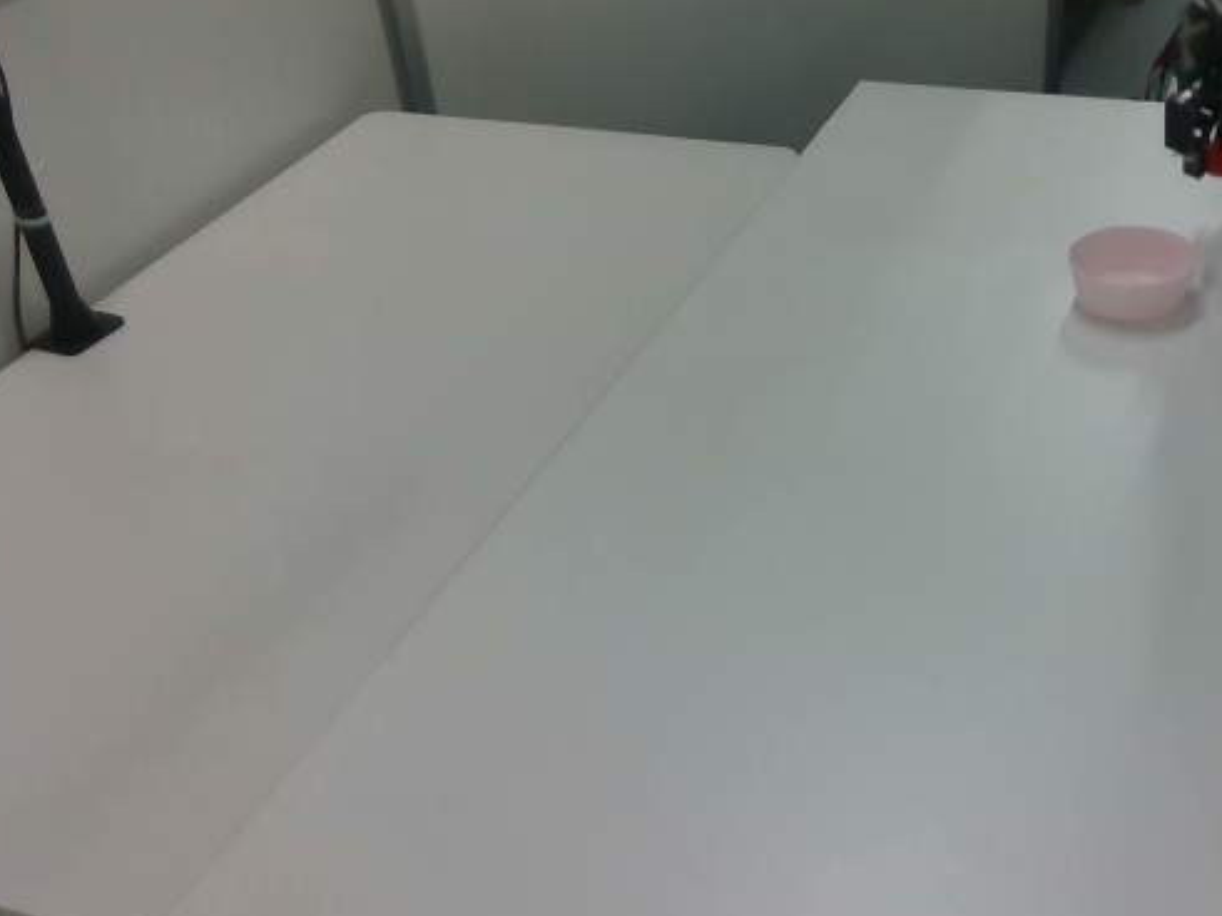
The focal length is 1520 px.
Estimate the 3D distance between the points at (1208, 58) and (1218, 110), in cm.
5.6
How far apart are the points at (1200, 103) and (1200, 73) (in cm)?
3.5
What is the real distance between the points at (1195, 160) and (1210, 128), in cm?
3.8
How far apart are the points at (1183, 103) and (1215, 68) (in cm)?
4.1
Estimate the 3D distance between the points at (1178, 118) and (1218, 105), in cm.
4.2
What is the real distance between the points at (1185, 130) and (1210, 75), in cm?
5.3
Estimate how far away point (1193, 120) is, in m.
1.42
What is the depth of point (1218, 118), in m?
1.44
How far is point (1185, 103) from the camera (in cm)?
140.5
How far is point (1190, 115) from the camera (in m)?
1.41
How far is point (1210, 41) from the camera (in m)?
1.38
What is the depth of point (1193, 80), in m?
1.42
